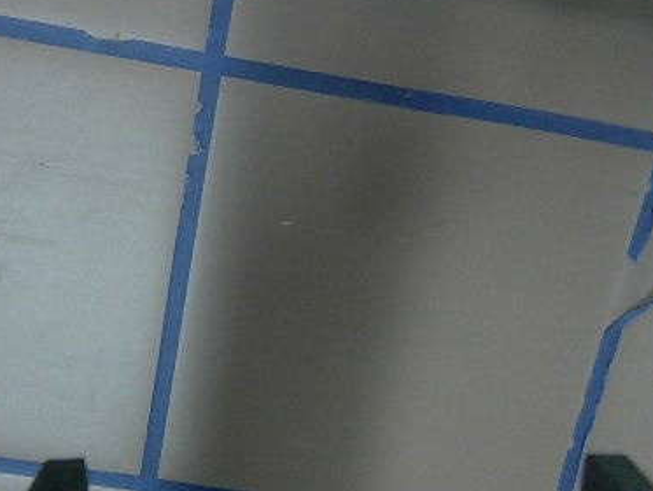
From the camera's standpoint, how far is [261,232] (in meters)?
0.426

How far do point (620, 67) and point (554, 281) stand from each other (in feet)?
0.371

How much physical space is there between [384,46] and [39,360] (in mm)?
243

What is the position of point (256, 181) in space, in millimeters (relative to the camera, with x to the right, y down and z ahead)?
(-36, -33, 420)

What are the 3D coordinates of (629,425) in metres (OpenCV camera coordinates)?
(0.170, 0.102, 0.470)

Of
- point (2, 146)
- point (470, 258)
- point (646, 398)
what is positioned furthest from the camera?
point (646, 398)

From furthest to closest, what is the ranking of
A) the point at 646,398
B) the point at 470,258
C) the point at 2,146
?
the point at 646,398 → the point at 470,258 → the point at 2,146

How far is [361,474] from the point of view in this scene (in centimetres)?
46.3

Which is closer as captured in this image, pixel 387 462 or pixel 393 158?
pixel 393 158

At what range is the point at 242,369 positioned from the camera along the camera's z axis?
44.3 centimetres

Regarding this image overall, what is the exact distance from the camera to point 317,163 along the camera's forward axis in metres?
0.420

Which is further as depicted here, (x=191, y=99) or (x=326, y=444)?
(x=326, y=444)

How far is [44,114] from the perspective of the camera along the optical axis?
0.402m

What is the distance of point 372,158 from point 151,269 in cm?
12.8

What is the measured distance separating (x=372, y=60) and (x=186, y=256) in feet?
0.449

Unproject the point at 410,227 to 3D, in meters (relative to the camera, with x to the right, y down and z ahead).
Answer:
(0.044, -0.009, 0.432)

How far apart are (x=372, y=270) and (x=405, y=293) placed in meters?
0.022

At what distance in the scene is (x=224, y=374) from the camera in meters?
0.443

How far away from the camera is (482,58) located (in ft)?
1.362

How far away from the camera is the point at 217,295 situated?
1.416ft

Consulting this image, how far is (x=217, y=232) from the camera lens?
0.424 metres

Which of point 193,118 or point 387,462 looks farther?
point 387,462

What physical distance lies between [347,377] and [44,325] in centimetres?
16.6
